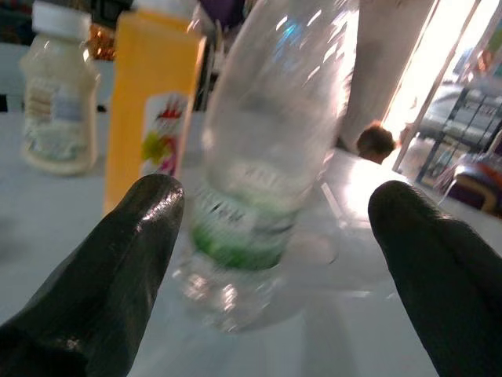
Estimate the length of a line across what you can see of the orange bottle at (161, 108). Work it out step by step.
Actual size: about 5.1 cm
Edge pixels: (112, 105), (191, 110)
Size in the image = sqrt((191 - 112)^2 + (110 - 105)^2) = 79 px
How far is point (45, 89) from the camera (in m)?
0.252
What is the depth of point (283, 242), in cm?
15.4
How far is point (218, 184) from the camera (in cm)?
14.3
